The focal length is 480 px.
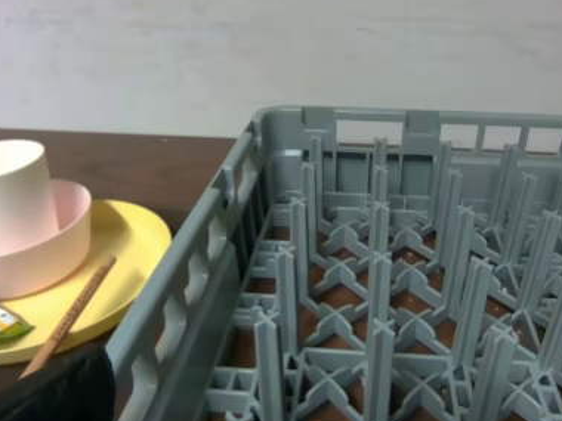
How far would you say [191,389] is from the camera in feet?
0.861

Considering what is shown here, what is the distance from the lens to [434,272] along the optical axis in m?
0.363

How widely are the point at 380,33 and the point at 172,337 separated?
0.423 metres

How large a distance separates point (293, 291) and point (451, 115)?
0.684ft

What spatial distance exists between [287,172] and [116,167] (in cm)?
23.6

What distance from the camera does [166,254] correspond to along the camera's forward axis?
0.831ft

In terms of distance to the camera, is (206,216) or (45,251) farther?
(45,251)

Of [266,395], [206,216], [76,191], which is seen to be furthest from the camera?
[76,191]

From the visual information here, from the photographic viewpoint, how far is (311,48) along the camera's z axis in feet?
1.822

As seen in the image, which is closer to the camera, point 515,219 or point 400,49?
point 515,219

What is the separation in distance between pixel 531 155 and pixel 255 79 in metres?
0.337

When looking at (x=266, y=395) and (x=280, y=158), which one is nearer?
(x=266, y=395)

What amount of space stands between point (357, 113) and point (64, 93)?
0.421 m

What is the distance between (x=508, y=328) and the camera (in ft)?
0.972

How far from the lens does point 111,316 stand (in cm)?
34.0

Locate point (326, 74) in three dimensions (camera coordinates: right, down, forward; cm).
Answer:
(5.5, -16.2, 56.8)

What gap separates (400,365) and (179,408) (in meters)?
0.129

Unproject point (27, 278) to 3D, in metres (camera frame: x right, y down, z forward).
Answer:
(-0.179, 0.049, 0.366)

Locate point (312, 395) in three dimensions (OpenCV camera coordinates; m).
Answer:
(0.018, 0.104, 0.269)

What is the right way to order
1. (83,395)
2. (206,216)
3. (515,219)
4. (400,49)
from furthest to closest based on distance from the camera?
(400,49), (515,219), (206,216), (83,395)

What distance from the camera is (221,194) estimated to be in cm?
31.5

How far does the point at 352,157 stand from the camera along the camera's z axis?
0.430m

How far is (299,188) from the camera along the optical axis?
447mm
